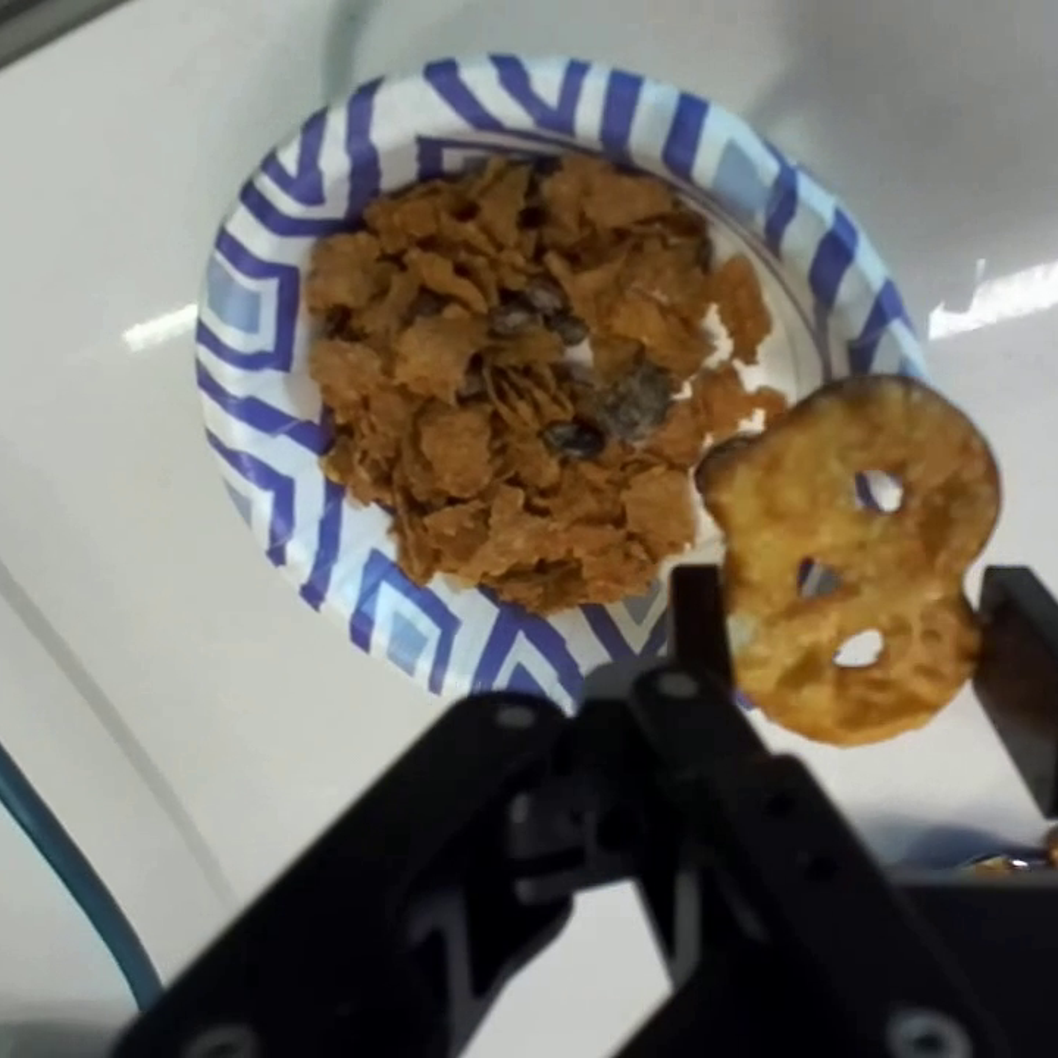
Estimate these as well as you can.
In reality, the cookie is 0.040 metres wide.
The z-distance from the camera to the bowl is 0.210 metres.
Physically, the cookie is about 0.056 metres in length.
